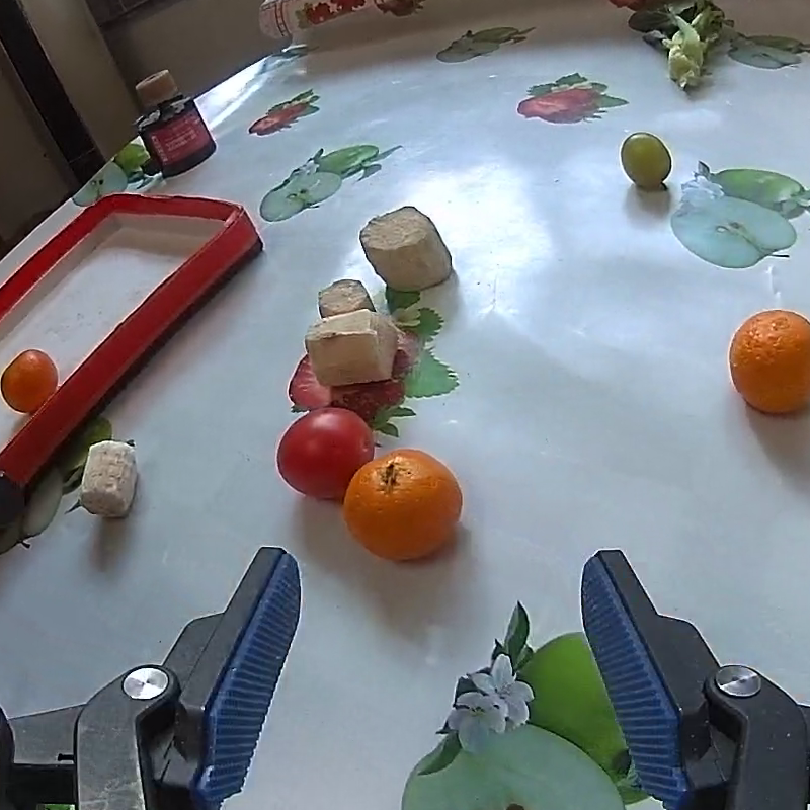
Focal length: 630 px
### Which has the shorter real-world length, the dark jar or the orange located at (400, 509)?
the orange

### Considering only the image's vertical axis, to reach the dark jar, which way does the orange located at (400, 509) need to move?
up

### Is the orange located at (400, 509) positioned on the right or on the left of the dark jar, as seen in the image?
right

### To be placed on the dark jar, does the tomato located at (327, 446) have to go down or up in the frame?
up

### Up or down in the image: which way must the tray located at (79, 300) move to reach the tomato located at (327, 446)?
down

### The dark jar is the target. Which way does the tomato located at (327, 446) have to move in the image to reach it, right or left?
left

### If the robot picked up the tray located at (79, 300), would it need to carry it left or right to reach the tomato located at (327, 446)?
right

